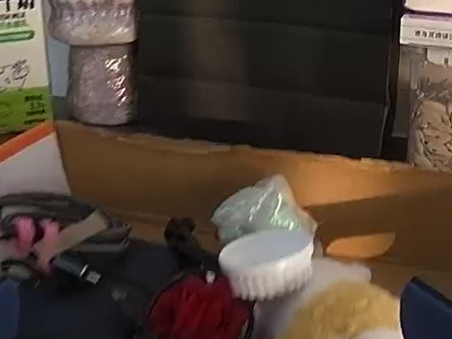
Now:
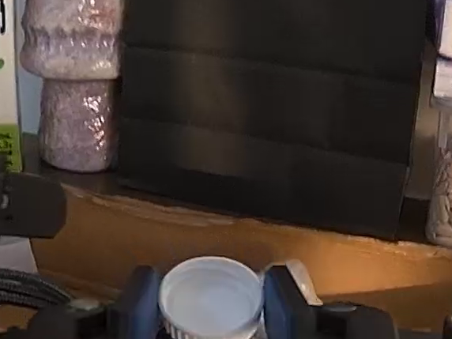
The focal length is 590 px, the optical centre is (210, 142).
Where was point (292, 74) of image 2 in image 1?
[283, 31]
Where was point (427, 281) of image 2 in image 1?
[387, 192]
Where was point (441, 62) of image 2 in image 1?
[406, 15]
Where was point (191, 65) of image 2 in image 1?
[197, 27]
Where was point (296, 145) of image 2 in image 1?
[290, 92]
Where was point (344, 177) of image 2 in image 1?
[332, 117]
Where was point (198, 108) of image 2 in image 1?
[205, 64]
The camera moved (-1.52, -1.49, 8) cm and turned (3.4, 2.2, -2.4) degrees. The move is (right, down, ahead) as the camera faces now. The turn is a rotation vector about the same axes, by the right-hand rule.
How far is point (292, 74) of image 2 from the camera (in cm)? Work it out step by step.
Match in image 1: (283, 31)
Lens distortion: small
With the camera's turn undone = (283, 31) rotated by (-3.4, -2.2, 2.4) degrees = (263, 70)
Parallax in x = 263 - 292 = -29 px
Pixels from centre = 263 - 210 = 53 px
Depth = (focal length * move right - pixels from centre * move ahead) / parallax = (590 * (-1.52) - 53 * 8) / (-29) = (-896.8 - 424) / (-29) = -1320.8 / (-29) = 45.5 cm
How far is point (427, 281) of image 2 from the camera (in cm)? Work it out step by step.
Match in image 1: (387, 192)
Lens distortion: too large to triangulate
Estimated depth ≈ 28.5 cm
